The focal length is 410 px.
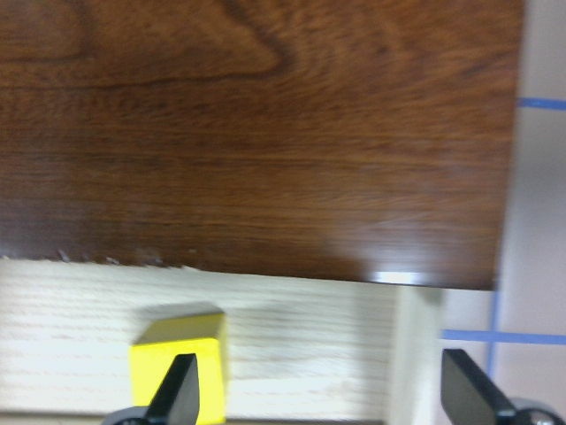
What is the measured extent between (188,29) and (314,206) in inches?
3.93

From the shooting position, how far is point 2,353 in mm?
271

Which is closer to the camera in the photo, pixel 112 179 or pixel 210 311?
pixel 112 179

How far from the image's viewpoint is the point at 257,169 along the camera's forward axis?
0.191 meters

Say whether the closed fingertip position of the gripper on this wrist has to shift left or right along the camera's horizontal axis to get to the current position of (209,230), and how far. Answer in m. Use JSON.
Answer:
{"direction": "left", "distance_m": 0.048}

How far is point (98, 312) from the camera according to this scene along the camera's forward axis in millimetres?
273

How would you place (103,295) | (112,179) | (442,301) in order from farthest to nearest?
(103,295) → (442,301) → (112,179)

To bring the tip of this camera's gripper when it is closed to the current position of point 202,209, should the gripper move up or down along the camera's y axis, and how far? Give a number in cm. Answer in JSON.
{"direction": "up", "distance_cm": 6.0}

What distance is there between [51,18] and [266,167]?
11.8 centimetres

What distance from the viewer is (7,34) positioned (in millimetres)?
183

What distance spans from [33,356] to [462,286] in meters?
0.271

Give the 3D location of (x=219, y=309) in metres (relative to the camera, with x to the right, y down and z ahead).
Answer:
(-0.045, 0.065, 0.278)

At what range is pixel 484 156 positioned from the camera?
0.652 feet

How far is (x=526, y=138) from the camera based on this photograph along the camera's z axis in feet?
1.380

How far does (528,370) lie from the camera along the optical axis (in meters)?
0.423

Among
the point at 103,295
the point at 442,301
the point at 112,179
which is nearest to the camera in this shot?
the point at 112,179

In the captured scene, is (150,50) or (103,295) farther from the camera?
(103,295)

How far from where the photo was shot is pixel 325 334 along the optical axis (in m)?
0.284

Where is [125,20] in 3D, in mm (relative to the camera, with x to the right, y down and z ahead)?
(-73, -88, 186)

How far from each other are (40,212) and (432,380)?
0.225 meters

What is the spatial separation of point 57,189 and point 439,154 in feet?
0.583

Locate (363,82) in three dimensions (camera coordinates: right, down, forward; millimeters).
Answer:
(37, -62, 194)

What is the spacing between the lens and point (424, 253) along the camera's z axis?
0.197 meters

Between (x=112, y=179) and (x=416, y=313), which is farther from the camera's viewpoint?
(x=416, y=313)

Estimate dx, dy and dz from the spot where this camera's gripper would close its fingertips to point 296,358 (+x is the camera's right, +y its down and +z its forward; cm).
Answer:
(-0.5, 4.2, 12.3)

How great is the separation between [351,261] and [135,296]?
0.516 feet

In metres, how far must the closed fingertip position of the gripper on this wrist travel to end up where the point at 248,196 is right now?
0.078
